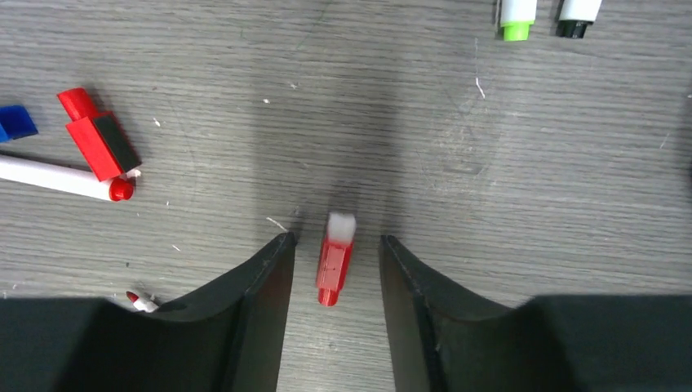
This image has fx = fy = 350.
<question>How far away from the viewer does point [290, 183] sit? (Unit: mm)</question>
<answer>143 mm</answer>
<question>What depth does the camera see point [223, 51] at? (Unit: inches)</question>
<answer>4.9 in</answer>
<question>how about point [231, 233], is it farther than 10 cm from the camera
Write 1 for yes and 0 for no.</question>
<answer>1</answer>
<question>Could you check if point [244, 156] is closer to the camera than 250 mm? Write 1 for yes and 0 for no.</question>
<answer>1</answer>
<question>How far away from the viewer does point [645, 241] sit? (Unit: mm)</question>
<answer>143 mm</answer>
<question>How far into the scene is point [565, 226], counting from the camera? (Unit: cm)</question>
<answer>14.3 cm</answer>
